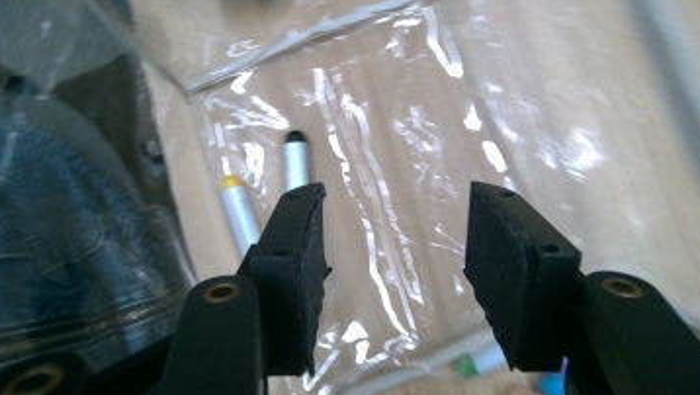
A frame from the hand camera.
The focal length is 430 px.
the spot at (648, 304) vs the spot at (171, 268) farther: spot at (171, 268)
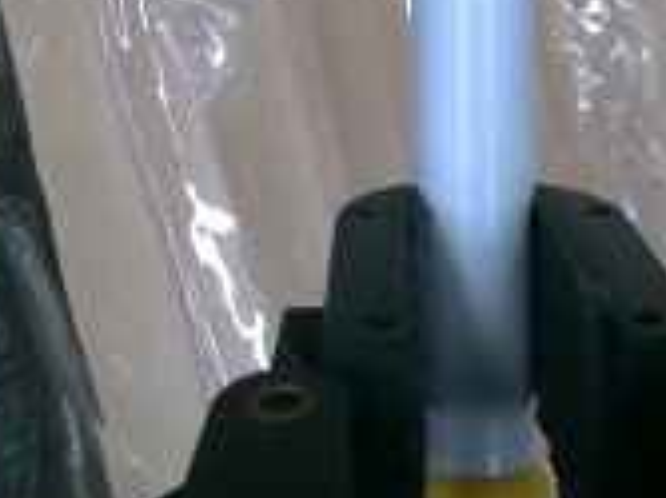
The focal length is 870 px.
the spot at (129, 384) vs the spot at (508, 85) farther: spot at (129, 384)
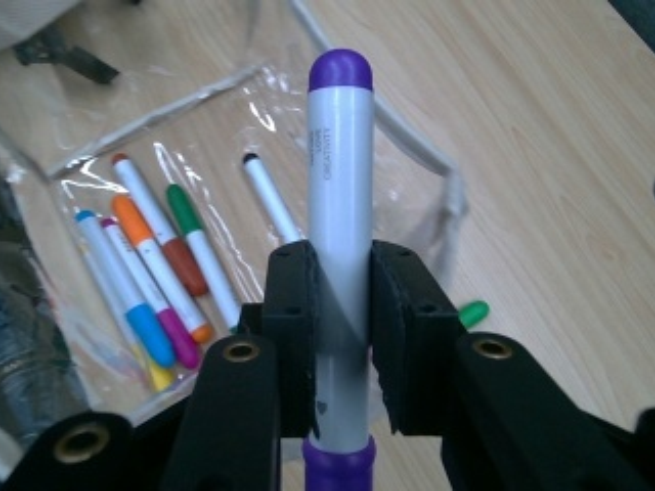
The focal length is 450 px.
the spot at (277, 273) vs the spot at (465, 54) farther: spot at (465, 54)
